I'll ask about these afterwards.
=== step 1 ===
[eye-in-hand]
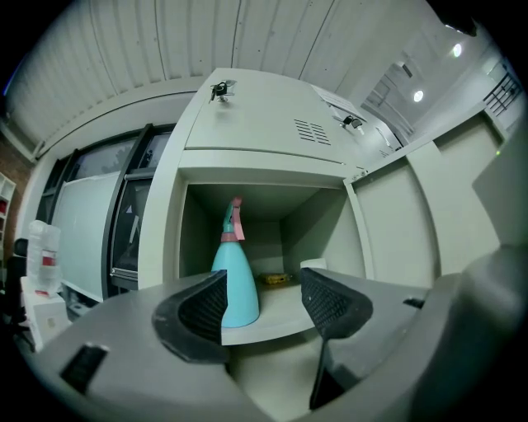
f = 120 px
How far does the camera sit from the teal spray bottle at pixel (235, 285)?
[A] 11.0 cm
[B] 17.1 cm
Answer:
B
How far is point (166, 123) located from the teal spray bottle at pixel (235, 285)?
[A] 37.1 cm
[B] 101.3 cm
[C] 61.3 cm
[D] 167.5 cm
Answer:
D
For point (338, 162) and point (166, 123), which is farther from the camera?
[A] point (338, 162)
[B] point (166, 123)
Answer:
B
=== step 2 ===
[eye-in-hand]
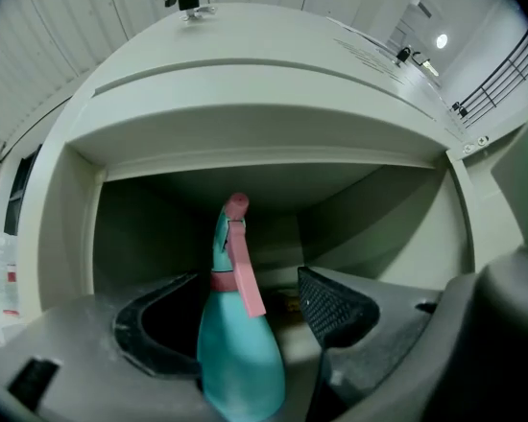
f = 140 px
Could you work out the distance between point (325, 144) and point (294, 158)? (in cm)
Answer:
1.8 cm
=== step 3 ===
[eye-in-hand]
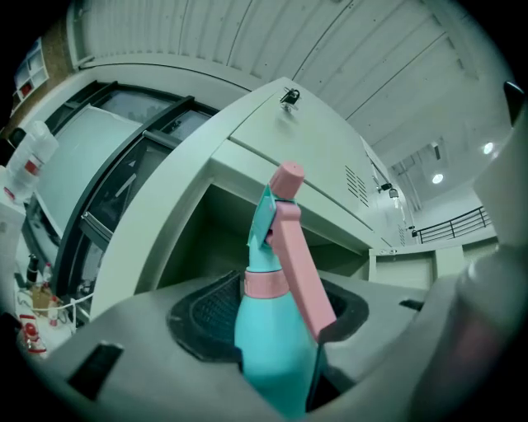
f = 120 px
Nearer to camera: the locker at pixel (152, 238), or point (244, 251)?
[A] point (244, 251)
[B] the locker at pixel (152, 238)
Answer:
B
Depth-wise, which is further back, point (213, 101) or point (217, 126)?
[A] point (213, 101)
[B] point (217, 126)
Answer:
A
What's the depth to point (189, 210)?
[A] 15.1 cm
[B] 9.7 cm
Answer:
B
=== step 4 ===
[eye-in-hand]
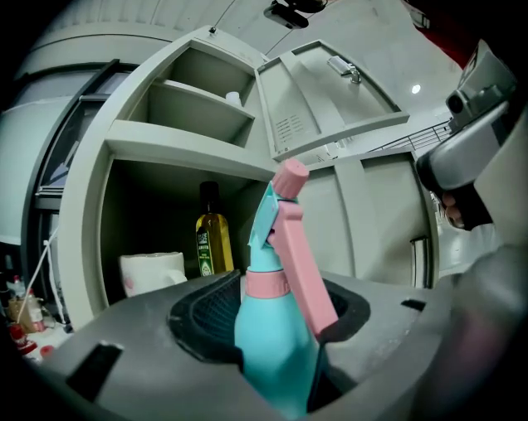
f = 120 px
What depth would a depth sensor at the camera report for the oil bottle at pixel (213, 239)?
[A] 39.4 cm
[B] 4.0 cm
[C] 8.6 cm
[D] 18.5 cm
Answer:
D
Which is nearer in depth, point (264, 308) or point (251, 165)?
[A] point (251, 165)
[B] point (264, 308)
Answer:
B
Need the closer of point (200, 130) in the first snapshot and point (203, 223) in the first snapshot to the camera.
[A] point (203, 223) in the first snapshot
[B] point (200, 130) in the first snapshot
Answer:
B
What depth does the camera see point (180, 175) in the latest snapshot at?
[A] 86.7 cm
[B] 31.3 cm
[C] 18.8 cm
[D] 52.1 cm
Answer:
C
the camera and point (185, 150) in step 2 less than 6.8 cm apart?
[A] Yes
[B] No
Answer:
A
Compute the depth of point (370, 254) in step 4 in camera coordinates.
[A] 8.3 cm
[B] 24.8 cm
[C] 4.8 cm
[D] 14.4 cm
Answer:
D
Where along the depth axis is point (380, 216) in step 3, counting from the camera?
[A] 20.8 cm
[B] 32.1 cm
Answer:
A
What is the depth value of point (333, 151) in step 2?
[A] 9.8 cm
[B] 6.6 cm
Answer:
B
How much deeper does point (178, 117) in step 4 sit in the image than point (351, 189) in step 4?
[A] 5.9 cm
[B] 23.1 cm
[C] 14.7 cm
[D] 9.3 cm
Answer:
D
